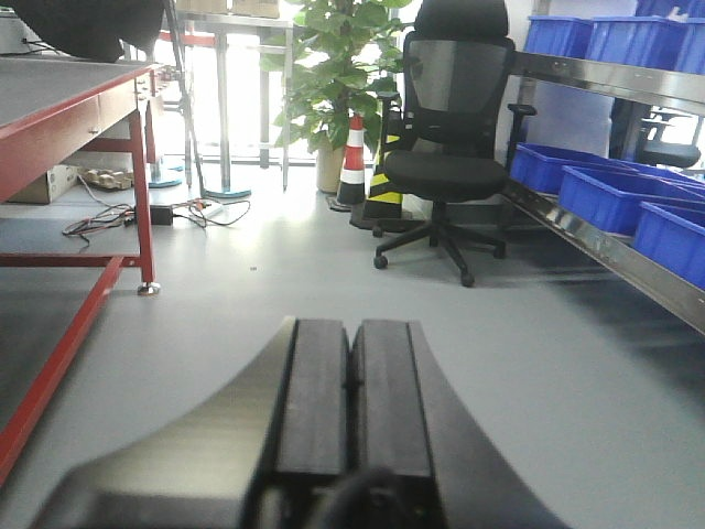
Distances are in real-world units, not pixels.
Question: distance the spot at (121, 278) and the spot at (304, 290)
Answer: 71 cm

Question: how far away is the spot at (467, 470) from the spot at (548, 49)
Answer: 239 cm

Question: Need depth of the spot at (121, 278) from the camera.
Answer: 209 cm

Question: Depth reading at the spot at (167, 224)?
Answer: 264 cm

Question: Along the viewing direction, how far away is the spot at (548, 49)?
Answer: 218 cm

